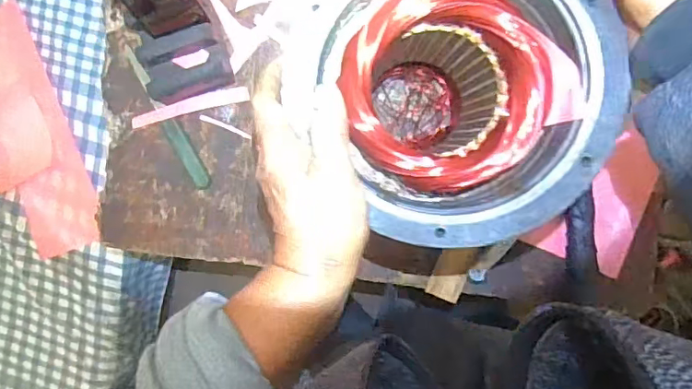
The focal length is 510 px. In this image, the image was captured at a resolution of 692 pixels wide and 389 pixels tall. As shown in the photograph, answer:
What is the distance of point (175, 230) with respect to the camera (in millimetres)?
706

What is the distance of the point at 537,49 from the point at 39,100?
84.4 cm

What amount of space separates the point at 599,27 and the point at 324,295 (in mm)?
238

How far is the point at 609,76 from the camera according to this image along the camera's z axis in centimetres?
34.3

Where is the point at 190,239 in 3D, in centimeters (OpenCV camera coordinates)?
(-22.4, 6.3, 70.9)

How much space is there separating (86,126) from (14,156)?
0.15 meters

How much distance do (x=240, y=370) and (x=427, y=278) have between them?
430mm

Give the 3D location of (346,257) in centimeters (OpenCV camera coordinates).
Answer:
(-0.2, 3.8, 32.1)

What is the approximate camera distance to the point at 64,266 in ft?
3.04

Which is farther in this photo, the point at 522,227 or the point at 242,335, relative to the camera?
the point at 522,227

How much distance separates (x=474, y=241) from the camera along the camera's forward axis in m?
0.36

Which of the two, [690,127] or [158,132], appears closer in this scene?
[690,127]

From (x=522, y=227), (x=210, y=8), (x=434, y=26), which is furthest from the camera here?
(x=210, y=8)

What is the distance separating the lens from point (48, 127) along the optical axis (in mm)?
867

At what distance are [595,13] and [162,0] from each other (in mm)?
438

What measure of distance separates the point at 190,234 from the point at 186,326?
0.43 m

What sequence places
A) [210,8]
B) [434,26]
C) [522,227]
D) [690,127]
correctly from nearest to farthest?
[690,127] → [522,227] → [434,26] → [210,8]

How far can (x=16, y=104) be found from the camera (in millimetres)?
847

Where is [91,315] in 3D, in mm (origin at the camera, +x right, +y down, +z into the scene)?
(-480, 227, 924)

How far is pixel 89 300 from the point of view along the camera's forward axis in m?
0.92

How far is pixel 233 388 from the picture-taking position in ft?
0.94

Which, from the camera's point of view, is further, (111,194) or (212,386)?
(111,194)

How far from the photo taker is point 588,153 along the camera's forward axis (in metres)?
0.35
